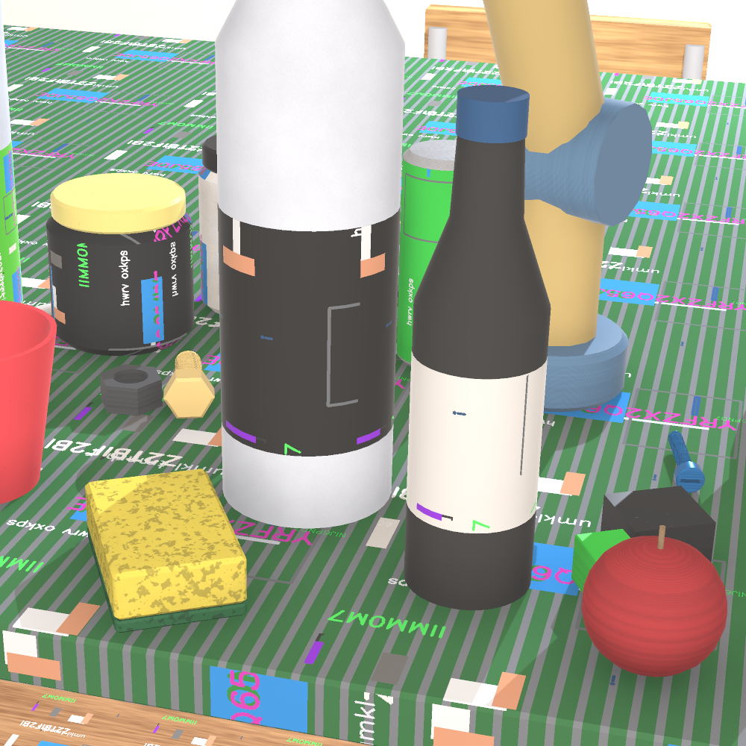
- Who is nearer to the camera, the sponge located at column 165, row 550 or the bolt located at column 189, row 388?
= sponge
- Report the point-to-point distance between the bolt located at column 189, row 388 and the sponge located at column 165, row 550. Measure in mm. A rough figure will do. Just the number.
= 200
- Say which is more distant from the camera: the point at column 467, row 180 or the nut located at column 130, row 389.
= nut located at column 130, row 389
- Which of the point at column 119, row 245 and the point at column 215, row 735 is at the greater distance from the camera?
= point at column 215, row 735
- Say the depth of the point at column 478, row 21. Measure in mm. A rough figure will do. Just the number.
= 2347
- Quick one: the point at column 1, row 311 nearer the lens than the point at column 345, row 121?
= No.
